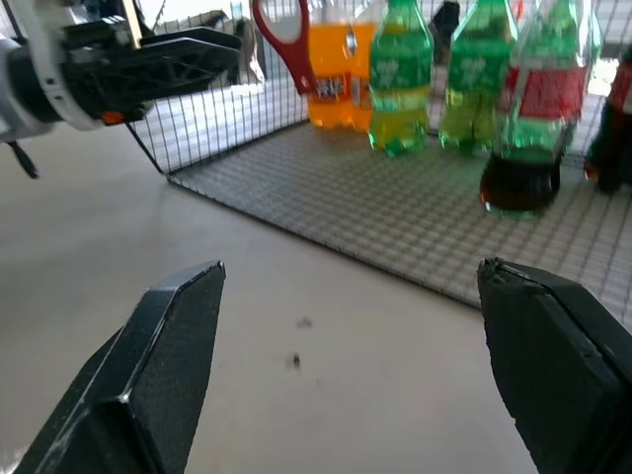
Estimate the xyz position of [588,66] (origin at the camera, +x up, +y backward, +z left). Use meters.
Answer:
(0.110, -0.249, -0.180)

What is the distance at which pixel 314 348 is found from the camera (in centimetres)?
20.3

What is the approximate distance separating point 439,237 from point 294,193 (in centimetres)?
13.2

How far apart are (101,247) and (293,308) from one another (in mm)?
165

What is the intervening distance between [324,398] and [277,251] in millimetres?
121

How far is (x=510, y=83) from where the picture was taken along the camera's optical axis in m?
0.266

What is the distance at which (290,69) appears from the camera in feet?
1.140

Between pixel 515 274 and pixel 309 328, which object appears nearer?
pixel 515 274

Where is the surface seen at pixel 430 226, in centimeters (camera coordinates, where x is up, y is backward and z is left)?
(0.7, -28.7, -8.8)

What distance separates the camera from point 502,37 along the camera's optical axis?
13.13 inches

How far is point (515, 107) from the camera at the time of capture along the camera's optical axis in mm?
264

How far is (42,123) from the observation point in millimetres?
265

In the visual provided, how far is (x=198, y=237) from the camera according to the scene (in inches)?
11.67

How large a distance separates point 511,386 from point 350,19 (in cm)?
42.7

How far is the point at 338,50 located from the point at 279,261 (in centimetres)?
28.5

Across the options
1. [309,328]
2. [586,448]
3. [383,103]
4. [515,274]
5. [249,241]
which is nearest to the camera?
[586,448]

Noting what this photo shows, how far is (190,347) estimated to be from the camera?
0.256 ft

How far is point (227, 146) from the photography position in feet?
1.470

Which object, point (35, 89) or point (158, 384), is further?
point (35, 89)

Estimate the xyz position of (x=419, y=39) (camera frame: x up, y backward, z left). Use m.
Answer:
(0.177, -0.348, -0.098)

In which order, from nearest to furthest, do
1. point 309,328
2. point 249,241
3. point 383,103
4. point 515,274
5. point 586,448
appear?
point 586,448
point 515,274
point 309,328
point 249,241
point 383,103

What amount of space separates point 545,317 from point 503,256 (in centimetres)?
20.1

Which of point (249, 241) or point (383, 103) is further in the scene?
point (383, 103)
